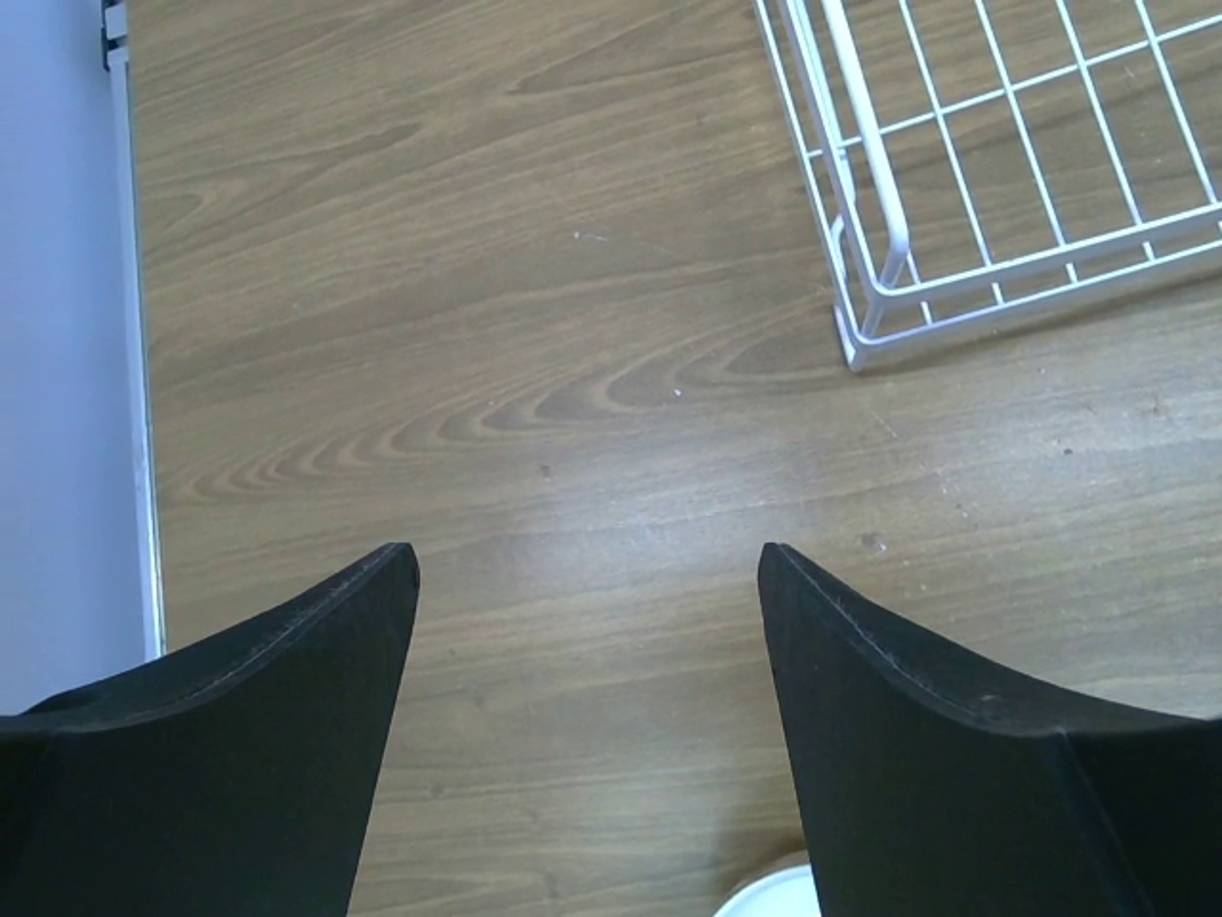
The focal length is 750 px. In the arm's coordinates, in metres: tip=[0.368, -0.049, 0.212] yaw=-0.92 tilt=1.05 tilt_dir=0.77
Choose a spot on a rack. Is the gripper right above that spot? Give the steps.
Rack: pixel (1012, 157)
Going straight down, the gripper lands at: (689, 576)
Gap right in the picture ≈ 0.148 m
Gap up in the picture ≈ 0.183 m
Picture right, in the arm's axes = (cos(yaw), sin(yaw)) = (cos(-0.92), sin(-0.92)) = (0.606, -0.796)
Picture up, in the arm's axes = (-sin(yaw), cos(yaw)) = (0.796, 0.606)
Move = gap right × picture right + gap up × picture up = 0.148 × (0.606, -0.796) + 0.183 × (0.796, 0.606) = (0.235, -0.007) m
Target = tip + move = (0.368, -0.049) + (0.235, -0.007) = (0.603, -0.056) m
Distance to move = √(0.235² + (-0.007)²) = 0.235 m
Lined up (within 0.02 m)? 0.235 ≥ 0.02, so no
